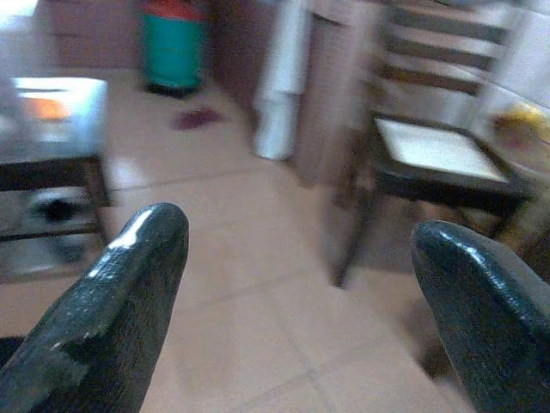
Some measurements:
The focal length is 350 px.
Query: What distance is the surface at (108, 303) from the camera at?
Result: roughly 6.0 cm
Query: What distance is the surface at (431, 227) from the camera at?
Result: roughly 9.3 cm
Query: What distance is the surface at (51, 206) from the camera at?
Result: roughly 91.6 cm
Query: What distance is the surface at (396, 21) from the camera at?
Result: roughly 96.4 cm
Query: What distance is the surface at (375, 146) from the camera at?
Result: roughly 88.9 cm
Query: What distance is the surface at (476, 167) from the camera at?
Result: roughly 89.7 cm
